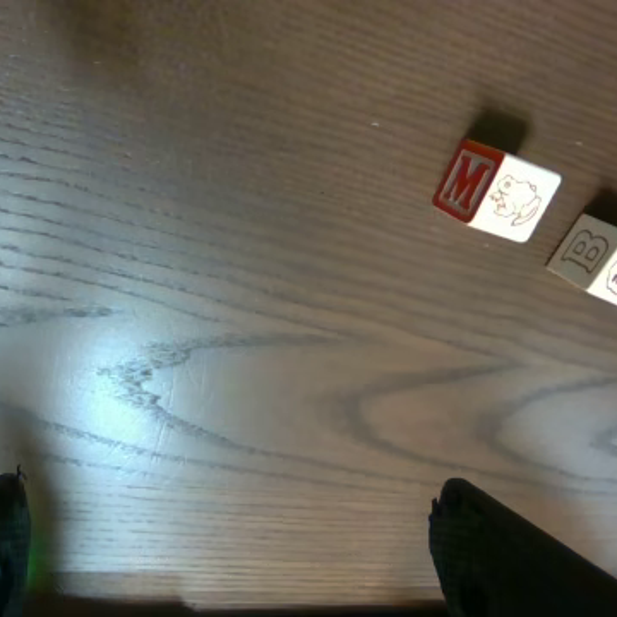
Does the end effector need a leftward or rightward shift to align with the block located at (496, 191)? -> Right, I think.
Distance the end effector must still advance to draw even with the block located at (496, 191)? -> Approximately 0.141 m.
